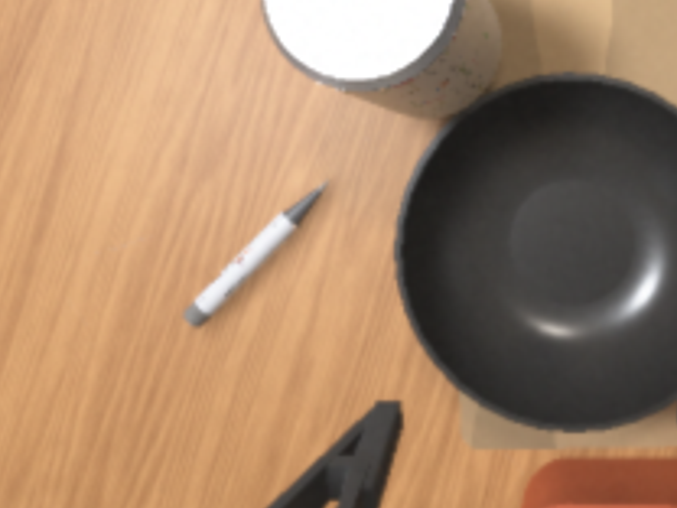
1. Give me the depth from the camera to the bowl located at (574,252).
32.1 cm.
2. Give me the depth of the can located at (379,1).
23.5 cm.
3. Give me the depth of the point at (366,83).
24.1 cm.
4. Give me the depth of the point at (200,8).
38.0 cm.
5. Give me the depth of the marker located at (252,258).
37.0 cm.
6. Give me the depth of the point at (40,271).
42.2 cm.
